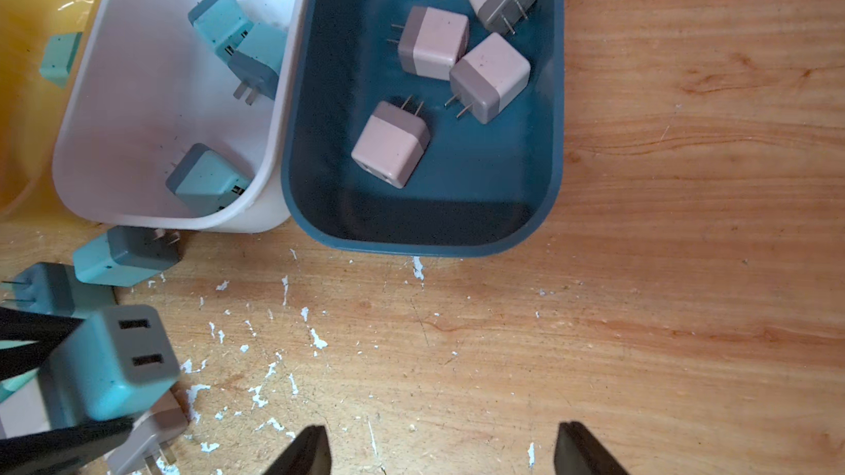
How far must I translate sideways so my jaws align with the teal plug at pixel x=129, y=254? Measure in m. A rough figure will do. 0.22 metres to the left
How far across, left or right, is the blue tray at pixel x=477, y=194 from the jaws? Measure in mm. 24 millimetres to the right
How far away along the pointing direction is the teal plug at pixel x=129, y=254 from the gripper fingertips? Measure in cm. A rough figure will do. about 15 centimetres
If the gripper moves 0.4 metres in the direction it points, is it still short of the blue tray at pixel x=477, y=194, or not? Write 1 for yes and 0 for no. 0
